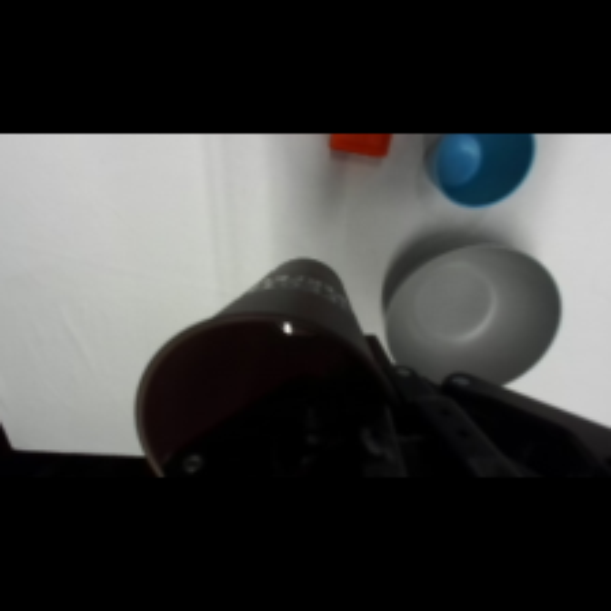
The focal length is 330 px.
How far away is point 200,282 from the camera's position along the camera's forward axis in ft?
1.42

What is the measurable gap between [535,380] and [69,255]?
2.094 ft

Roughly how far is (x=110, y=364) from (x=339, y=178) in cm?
42.4

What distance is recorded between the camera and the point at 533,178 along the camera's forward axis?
34.8 centimetres

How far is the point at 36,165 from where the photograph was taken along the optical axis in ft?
1.30

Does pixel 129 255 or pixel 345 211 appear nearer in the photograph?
pixel 345 211

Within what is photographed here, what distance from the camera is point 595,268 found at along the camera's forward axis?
375 millimetres

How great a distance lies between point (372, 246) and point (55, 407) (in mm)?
565

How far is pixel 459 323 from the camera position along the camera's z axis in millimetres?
409

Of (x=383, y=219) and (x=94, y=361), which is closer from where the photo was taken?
(x=383, y=219)

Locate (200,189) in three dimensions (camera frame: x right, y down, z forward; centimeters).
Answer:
(-12.5, -14.2, 38.9)

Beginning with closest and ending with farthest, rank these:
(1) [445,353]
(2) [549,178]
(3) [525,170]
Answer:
(3) [525,170], (2) [549,178], (1) [445,353]

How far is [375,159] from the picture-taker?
14.07 inches

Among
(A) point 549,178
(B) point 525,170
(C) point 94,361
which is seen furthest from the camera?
(C) point 94,361

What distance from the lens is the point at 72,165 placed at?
393 millimetres

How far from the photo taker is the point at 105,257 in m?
0.43

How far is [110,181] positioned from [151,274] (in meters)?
0.12

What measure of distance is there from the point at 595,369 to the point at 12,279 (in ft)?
2.59

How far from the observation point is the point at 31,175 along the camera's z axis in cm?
40.3

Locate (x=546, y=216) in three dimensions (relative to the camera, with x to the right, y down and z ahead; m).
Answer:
(0.262, -0.102, 0.360)

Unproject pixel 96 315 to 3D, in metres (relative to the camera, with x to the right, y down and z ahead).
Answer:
(-0.297, 0.008, 0.467)

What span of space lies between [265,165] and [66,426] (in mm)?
541

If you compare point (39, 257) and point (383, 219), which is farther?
point (39, 257)
